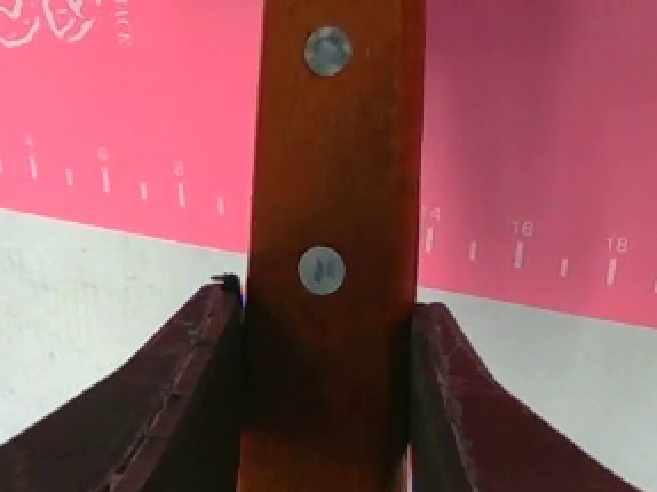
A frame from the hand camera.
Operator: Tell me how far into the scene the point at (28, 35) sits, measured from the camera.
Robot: approximately 217 mm
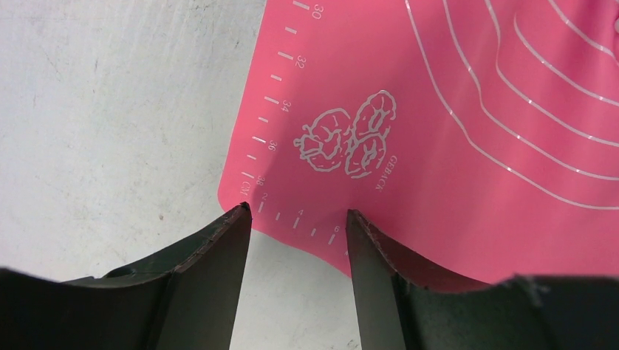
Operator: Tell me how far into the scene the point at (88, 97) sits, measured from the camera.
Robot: approximately 154 mm
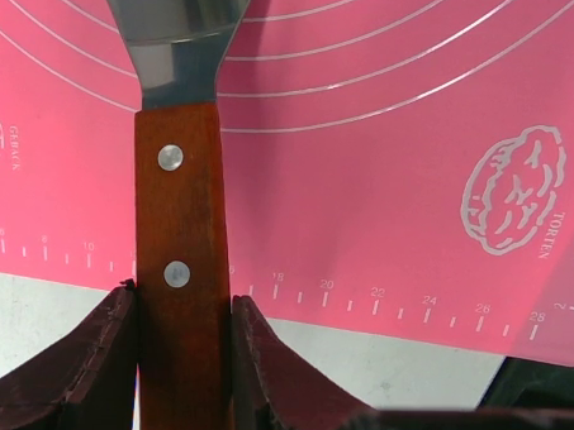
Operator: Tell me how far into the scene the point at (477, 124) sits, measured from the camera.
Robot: approximately 188 mm
